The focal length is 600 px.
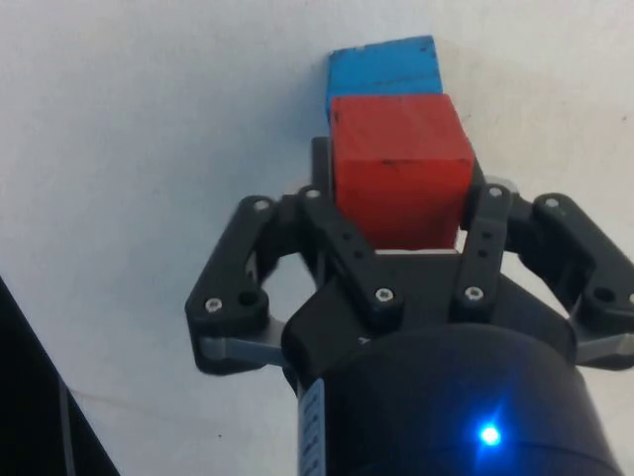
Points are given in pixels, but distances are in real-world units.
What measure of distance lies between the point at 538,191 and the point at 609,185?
0.04 metres

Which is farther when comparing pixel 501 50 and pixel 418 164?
pixel 501 50

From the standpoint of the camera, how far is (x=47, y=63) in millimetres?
305

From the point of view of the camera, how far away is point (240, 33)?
289mm

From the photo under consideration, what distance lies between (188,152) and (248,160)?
1.31 inches

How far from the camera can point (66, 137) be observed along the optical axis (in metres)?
0.34

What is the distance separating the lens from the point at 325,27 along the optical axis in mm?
284

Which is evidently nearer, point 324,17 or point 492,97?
point 324,17

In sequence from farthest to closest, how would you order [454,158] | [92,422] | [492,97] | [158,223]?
[92,422] → [158,223] → [492,97] → [454,158]

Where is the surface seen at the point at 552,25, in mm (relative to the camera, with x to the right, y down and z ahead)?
(107, -102, 278)

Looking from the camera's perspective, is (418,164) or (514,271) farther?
(514,271)

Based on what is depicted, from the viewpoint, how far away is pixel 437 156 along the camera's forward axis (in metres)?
0.18

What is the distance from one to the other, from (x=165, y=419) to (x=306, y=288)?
22.9 centimetres

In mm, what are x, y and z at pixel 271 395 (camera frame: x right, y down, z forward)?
(-40, 124, 512)

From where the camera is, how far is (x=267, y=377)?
0.49m

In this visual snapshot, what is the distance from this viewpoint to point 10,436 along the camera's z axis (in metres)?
0.87

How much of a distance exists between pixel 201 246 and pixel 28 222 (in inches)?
4.29

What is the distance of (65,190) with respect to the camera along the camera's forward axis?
36.4 cm

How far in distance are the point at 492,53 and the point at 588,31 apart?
43mm

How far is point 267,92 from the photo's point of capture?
0.31 m

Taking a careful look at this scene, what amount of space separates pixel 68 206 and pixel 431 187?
10.35 inches

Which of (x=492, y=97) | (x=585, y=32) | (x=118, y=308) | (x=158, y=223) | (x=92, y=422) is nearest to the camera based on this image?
(x=585, y=32)

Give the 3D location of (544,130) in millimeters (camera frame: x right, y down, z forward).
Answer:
(118, -62, 317)
